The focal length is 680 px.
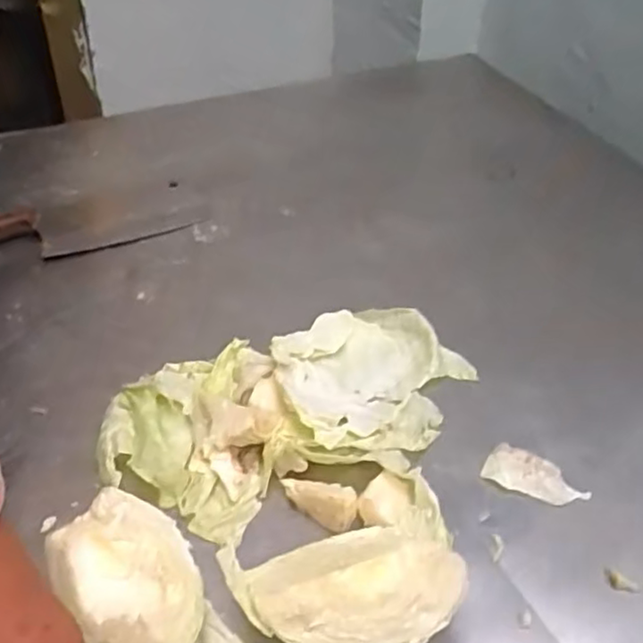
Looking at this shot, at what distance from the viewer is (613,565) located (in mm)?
475

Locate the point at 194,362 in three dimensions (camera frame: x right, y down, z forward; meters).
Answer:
(-0.113, 0.036, 0.603)

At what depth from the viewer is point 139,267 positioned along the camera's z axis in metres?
0.726

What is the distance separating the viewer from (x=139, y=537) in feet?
1.408

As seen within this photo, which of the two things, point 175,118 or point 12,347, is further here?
point 175,118

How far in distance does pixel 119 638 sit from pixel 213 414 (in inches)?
7.20

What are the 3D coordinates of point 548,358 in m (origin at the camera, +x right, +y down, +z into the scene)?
(0.216, 0.035, 0.648)

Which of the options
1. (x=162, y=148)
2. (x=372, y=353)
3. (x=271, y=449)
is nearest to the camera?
(x=271, y=449)

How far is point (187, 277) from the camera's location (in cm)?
72.1

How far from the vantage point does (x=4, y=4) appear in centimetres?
203.1

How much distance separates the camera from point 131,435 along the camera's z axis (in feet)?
1.707

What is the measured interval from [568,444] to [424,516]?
164 mm

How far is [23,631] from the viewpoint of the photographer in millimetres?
317

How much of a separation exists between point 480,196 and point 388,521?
459 millimetres

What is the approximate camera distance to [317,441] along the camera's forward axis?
1.712 feet

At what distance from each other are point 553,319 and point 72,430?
0.467 metres

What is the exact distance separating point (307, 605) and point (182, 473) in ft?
0.501

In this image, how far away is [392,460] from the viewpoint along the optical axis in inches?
20.49

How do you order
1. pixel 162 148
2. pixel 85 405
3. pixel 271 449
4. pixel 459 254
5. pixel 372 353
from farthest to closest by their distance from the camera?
pixel 162 148 → pixel 459 254 → pixel 372 353 → pixel 85 405 → pixel 271 449

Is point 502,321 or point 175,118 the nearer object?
point 502,321

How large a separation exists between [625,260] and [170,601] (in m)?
0.600

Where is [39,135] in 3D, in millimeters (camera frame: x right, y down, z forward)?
(-393, -259, 948)
